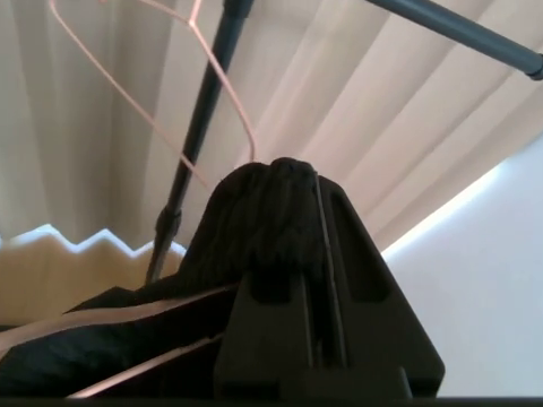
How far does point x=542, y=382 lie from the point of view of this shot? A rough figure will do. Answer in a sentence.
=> It's about 92 cm away.
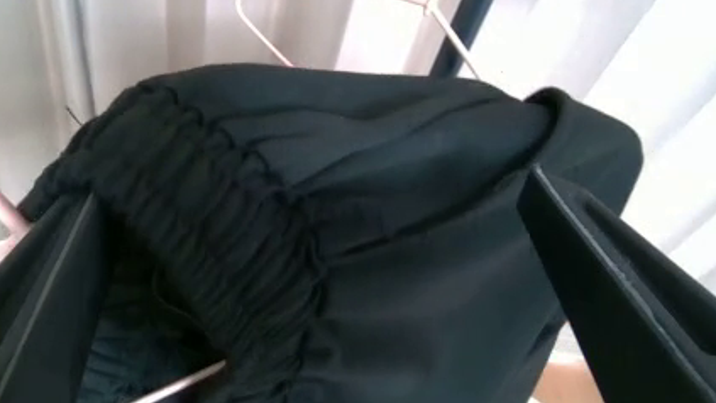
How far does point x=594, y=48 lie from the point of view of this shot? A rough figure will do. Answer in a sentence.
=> It's about 84 cm away.
